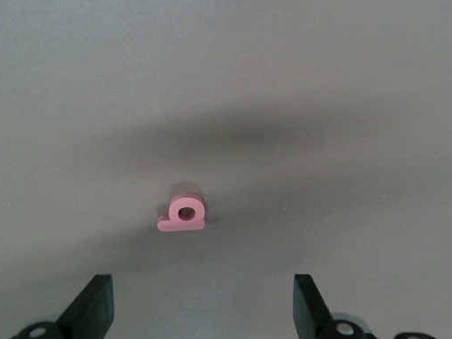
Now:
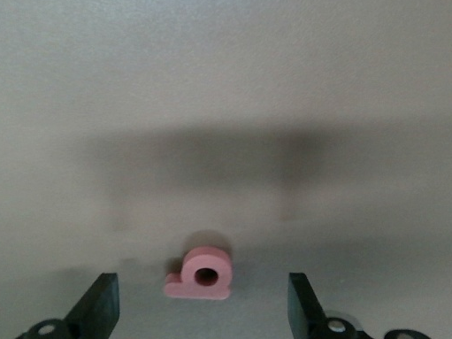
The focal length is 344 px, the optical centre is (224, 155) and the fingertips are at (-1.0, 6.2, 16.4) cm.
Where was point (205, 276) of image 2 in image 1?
[186, 213]
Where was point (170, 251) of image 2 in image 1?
[159, 199]
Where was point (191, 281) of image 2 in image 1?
[176, 218]
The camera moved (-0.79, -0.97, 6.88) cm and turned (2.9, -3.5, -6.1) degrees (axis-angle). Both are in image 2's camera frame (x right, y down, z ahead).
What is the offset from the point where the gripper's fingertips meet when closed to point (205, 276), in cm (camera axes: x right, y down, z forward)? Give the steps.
Same point in image 1: (186, 213)
Lens distortion: small
Corrected for the turn = (186, 213) rotated by (-2.9, 3.5, 6.1) degrees = (200, 227)
Parallax in y = 227 − 276 = -49 px
Pixels from centre = 227 − 155 = 72 px
Depth = (focal length × move down − pixels from centre × move ahead) ÷ parallax = (344 × (-0.97) − 72 × 6.88) ÷ (-49) = (-333.68 − 495.36) ÷ (-49) = -829.04 ÷ (-49) = 16.9 cm
Right of the camera = (x − centre x) × depth ÷ focal length = (205 − 224) × 16.9 ÷ 344 = -0.9 cm
Down from the camera = (y − centre y) × depth ÷ focal length = (276 − 155) × 16.9 ÷ 344 = 5.9 cm
From the fingertips = (right, down, depth) − fingertips = (-0.9, 5.9, 16.9) − (-1.0, 6.2, 16.4) = (0.1, -0.3, 0.5) cm
Is that point where the fingertips would close? yes
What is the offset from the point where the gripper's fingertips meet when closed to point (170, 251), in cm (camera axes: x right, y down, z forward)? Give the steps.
Same point in image 1: (159, 199)
Lens distortion: small
Corrected for the turn = (159, 199) rotated by (-2.9, 3.5, 6.1) degrees = (175, 210)
Parallax in y = 210 − 251 = -41 px
Pixels from centre = 210 − 155 = 55 px
Depth = (focal length × move down − pixels from centre × move ahead) ÷ parallax = (344 × (-0.97) − 55 × 6.88) ÷ (-41) = (-333.68 − 378.4) ÷ (-41) = -712.08 ÷ (-41) = 17.4 cm
Right of the camera = (x − centre x) × depth ÷ focal length = (170 − 224) × 17.4 ÷ 344 = -2.7 cm
Down from the camera = (y − centre y) × depth ÷ focal length = (251 − 155) × 17.4 ÷ 344 = 4.9 cm
From the fingertips = (right, down, depth) − fingertips = (-2.7, 4.9, 17.4) − (-1.0, 6.2, 16.4) = (-1.7, -1.3, 1.0) cm
Is that point where the fingertips would close? maybe
